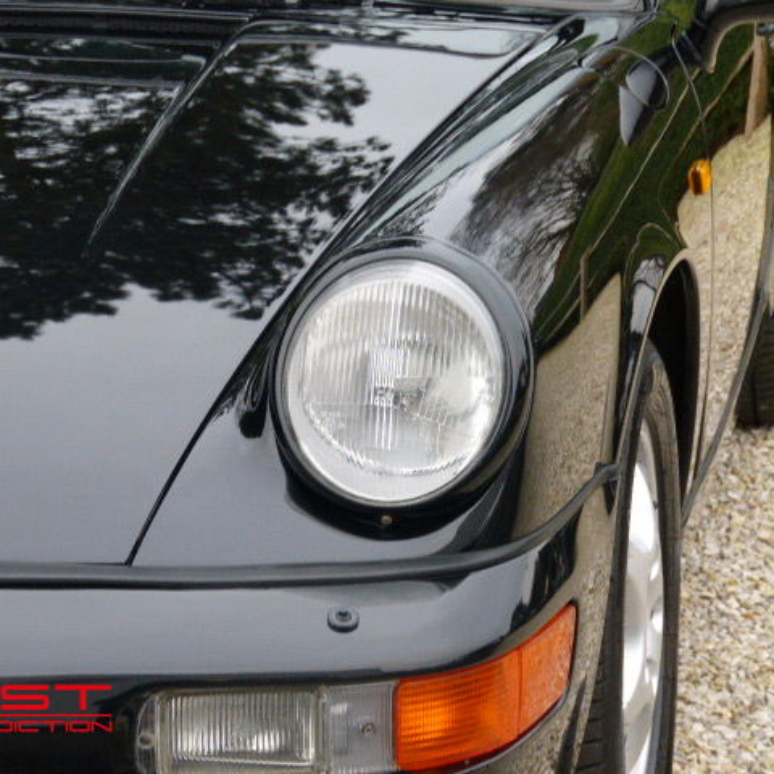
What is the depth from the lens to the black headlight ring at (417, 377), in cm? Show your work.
Edges: (404, 244), (404, 510)
Real span across the line of sight ≈ 23.2 cm
Span in pixels = 510 - 244 = 266 px
Focal length ≈ 3580 px
Depth = focal length × real span / span in pixels = 3580 × 23.2 / 266 = 312.2 cm
